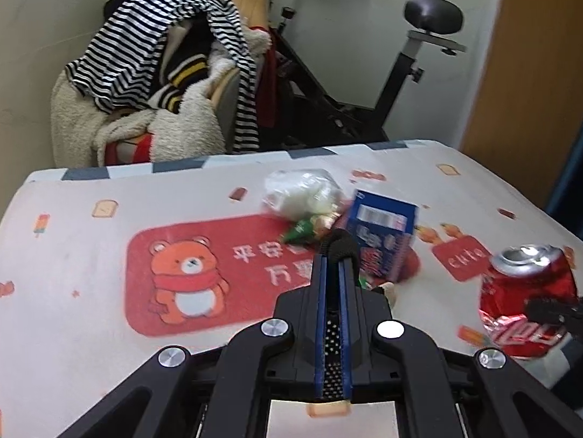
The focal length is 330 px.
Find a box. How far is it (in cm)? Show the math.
Position in the image: (381, 224)
Opposite edges: (347, 227), (409, 245)
Size in pixels = sqrt((409 - 347)^2 + (245 - 227)^2) = 65 px
Actual size ≈ 7.5 cm
Depth = focal length * actual size / size in pixels = 330 * 7.5 / 65 = 38.1 cm
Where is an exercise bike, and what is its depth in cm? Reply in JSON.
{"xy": [312, 117], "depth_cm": 116.2}
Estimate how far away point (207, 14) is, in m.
0.756
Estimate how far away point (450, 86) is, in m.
1.267
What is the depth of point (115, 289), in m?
0.318
